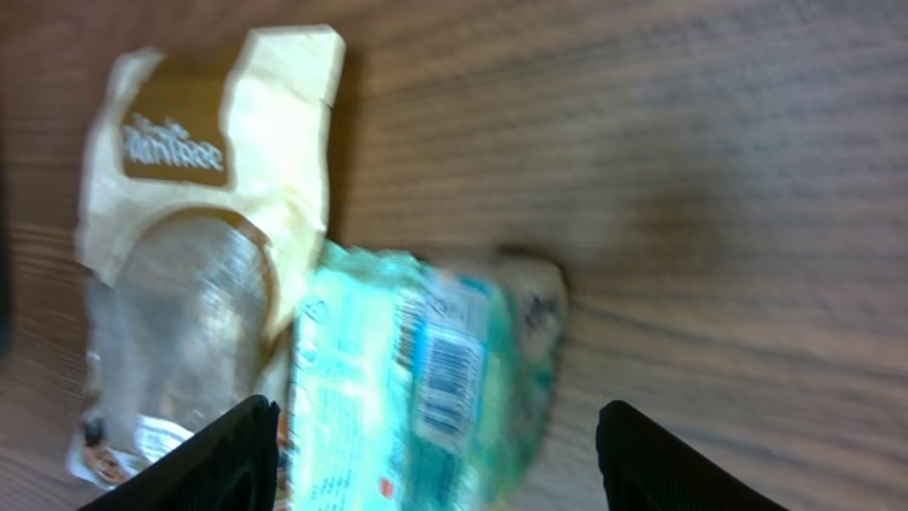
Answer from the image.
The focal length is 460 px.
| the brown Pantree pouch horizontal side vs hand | left |
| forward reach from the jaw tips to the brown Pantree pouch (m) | 0.098 |
